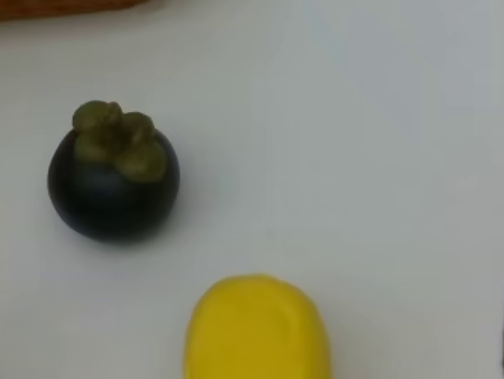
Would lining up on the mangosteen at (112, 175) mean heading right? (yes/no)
no
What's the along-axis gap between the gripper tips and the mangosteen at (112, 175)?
That'd be 25.9 centimeters.
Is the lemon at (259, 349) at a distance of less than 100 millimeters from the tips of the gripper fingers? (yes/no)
no
